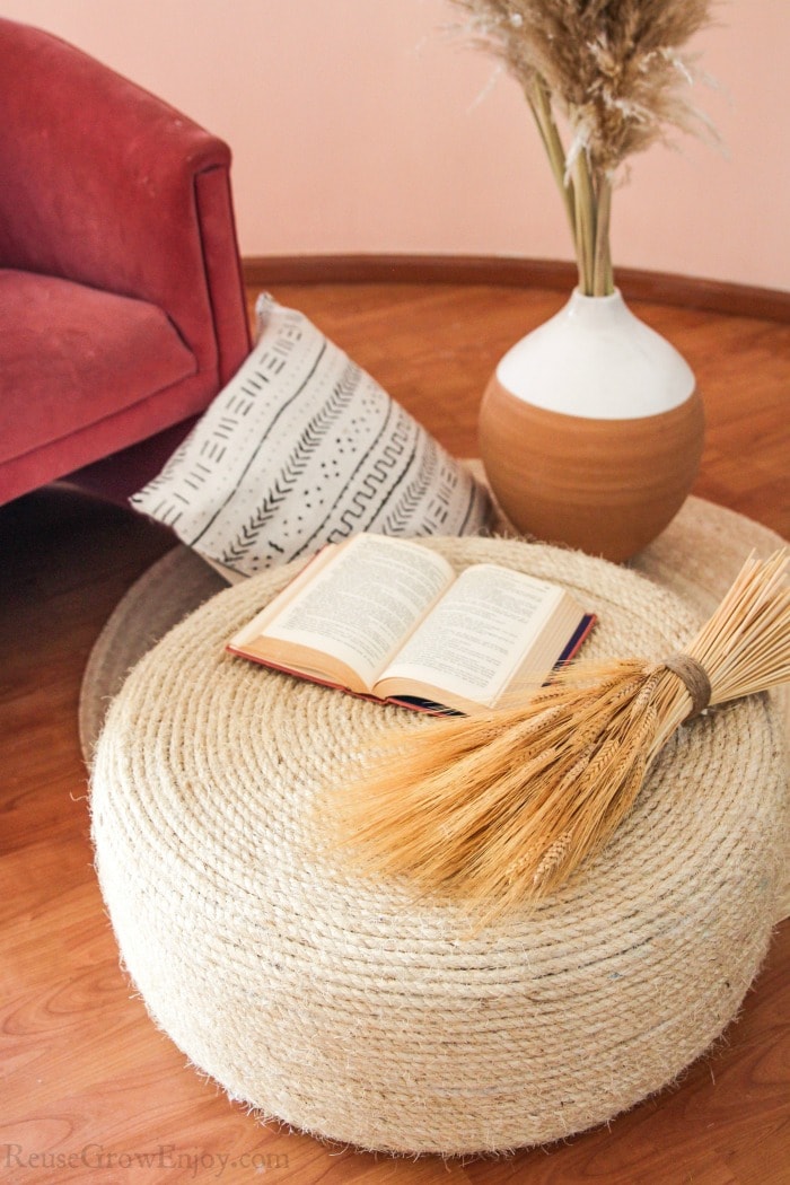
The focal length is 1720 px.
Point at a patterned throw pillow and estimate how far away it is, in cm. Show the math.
Location: (305, 459)
Edges: (169, 459), (482, 489)
Size in pixels = √((482 - 169)² + (489 - 459)²) = 314 px
Actual size ≈ 33.5 cm
Distance from the camera = focal length · actual size / size in pixels = 1720 · 33.5 / 314 = 183.5 cm
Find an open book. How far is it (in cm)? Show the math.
Location: (415, 626)
Edges: (253, 620), (587, 634)
Size in pixels = √((587 - 253)² + (634 - 620)²) = 334 px
Actual size ≈ 29.5 cm
Distance from the camera = focal length · actual size / size in pixels = 1720 · 29.5 / 334 = 151.9 cm
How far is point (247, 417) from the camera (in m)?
1.821
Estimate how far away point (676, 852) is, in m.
1.334
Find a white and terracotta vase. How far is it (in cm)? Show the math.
Location: (593, 430)
Edges: (593, 298), (593, 553)
Size in pixels = 553 - 298 = 255 px
Actual size ≈ 26.6 cm
Distance from the camera = focal length · actual size / size in pixels = 1720 · 26.6 / 255 = 179.4 cm
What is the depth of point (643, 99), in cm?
163.1
